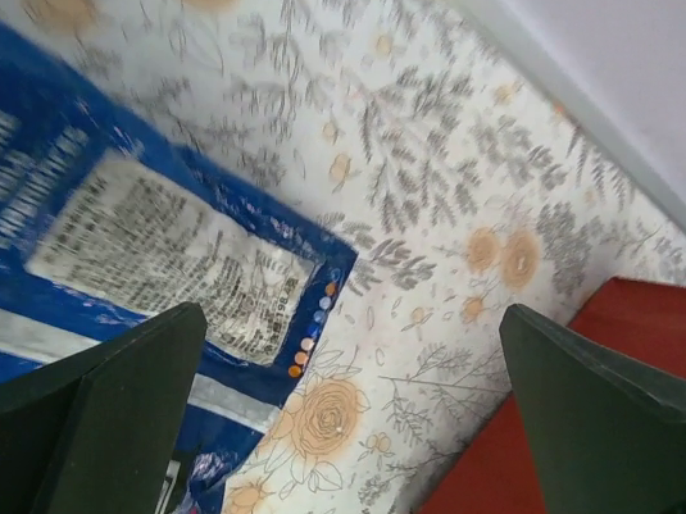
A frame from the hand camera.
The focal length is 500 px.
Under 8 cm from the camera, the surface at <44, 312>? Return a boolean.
False
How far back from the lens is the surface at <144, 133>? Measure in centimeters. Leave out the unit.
16.2
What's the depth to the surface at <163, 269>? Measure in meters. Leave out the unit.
0.176
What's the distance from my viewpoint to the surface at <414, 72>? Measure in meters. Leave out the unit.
0.265
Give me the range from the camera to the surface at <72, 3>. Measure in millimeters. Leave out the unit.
176
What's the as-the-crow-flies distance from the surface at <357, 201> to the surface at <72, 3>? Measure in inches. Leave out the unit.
5.6
